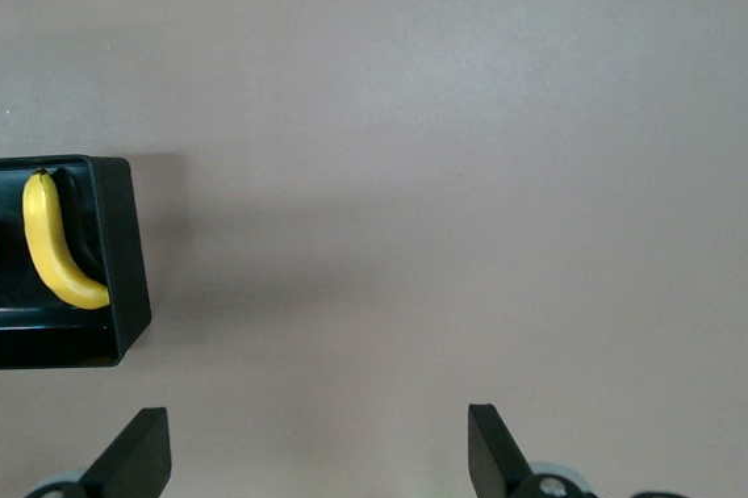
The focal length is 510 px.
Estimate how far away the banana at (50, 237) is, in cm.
61.7
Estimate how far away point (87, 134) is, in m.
0.633
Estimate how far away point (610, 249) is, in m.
0.619
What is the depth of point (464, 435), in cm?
68.1
